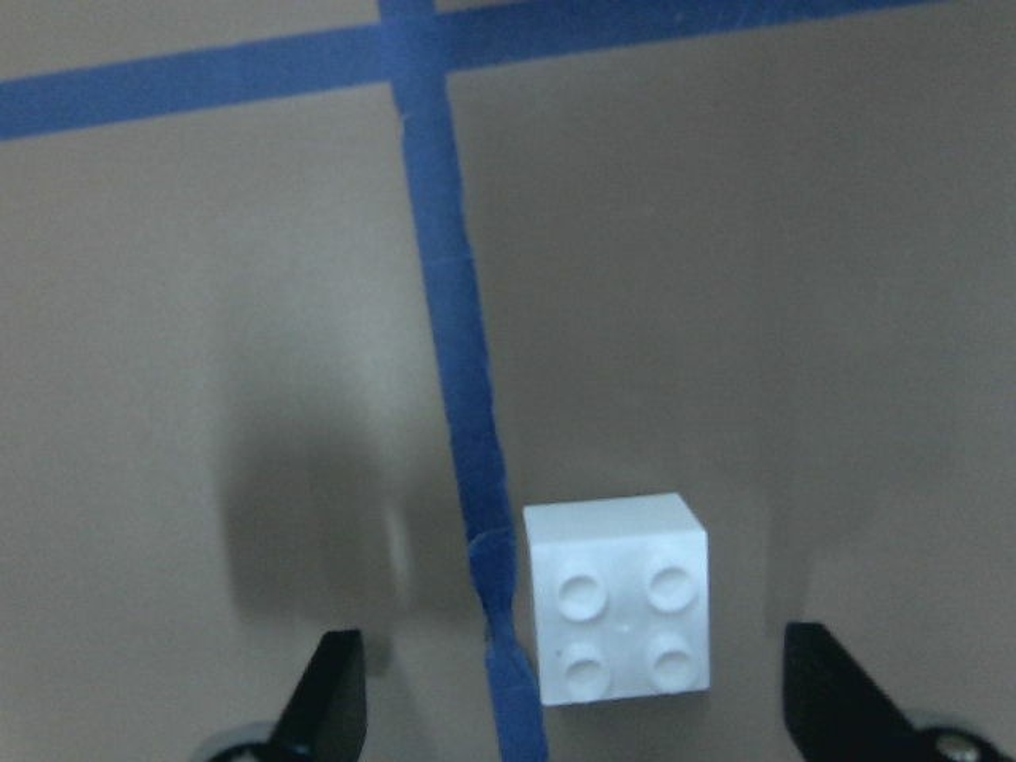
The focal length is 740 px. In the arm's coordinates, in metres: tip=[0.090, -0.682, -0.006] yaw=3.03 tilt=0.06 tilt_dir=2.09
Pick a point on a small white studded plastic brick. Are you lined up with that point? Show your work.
Small white studded plastic brick: pixel (619, 564)
Going straight down, the gripper lands at: (569, 647)
Offset right in the image ≈ 0.008 m
Offset up in the image ≈ 0.027 m
Image right, in the arm's axes = (cos(yaw), sin(yaw)) = (cos(3.03), sin(3.03)) = (-0.994, 0.111)
Image up, in the arm's axes = (-sin(yaw), cos(yaw)) = (-0.111, -0.994)
Move = offset right · image right + offset up · image up = 0.008 · (-0.994, 0.111) + 0.027 · (-0.111, -0.994) = (-0.011, -0.026) m
Goal = tip + move = (0.090, -0.682) + (-0.011, -0.026) = (0.079, -0.708) m
Distance to move = √((-0.011)² + (-0.026)²) = 0.028 m
Lined up (within 0.02 m)? 0.028 ≥ 0.02, so no
